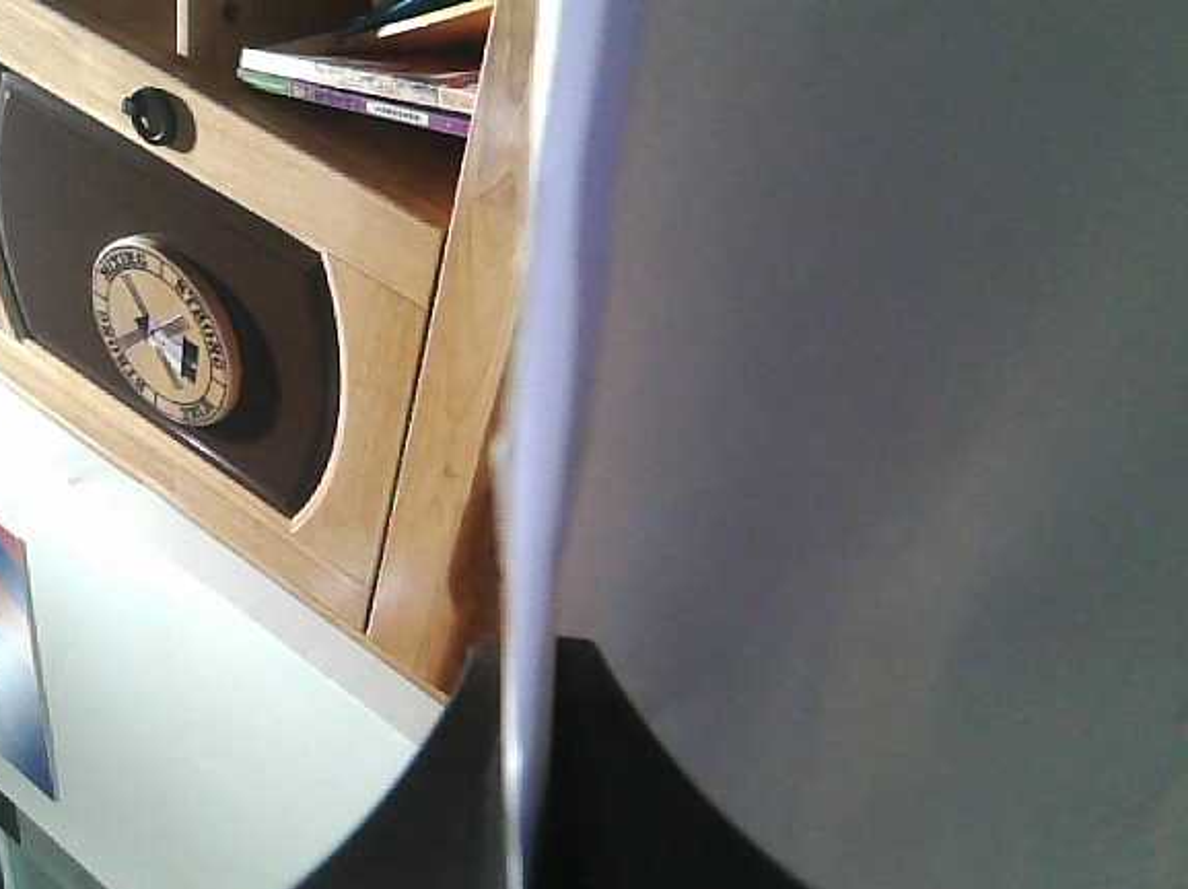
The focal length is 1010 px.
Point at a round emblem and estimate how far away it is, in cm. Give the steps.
Pixel: (161, 317)
Edge pixels: (113, 241), (219, 418)
Apparent span = √((219 - 113)² + (418 - 241)²) = 206 px
Actual span ≈ 17.1 cm
Depth = focal length × actual span / apparent span = 1010 × 17.1 / 206 = 83.8 cm
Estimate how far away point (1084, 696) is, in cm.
16.1
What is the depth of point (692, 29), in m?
0.202
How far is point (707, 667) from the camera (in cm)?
21.1
